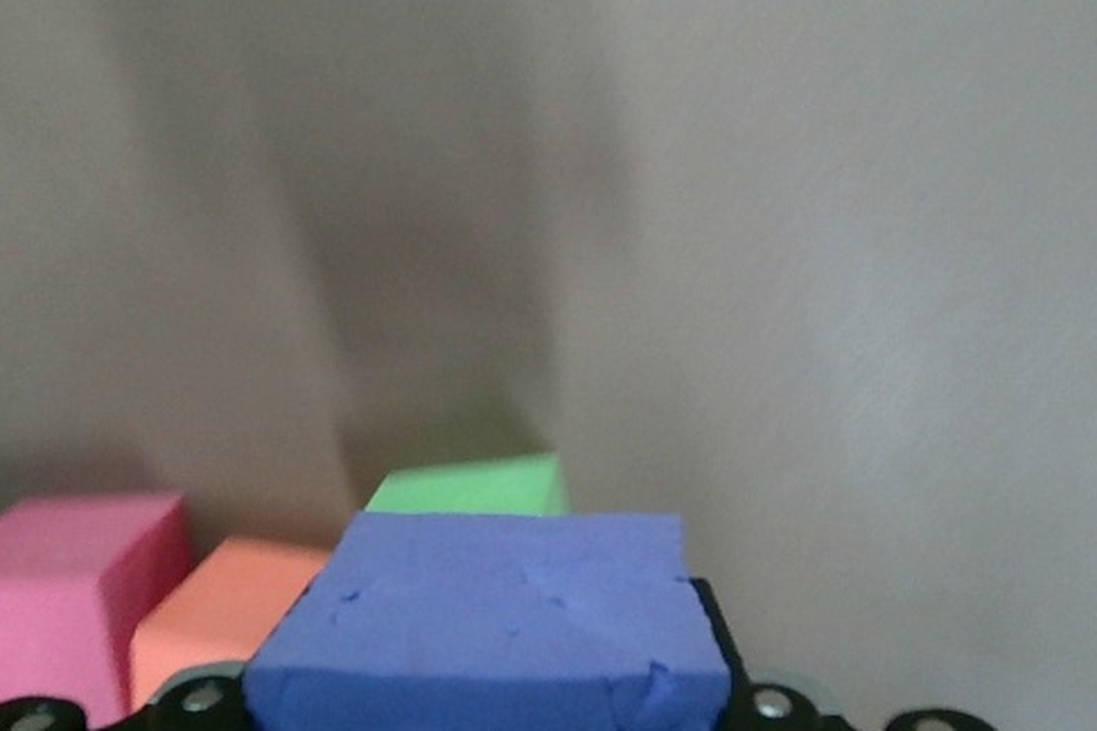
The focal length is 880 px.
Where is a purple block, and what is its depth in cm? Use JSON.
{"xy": [481, 680], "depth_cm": 11.3}
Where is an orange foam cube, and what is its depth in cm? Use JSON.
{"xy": [247, 587], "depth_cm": 28.0}
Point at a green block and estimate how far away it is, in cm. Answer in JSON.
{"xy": [518, 486], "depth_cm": 27.0}
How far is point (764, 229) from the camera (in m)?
0.267
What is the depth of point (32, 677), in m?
0.260
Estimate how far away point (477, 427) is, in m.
0.291
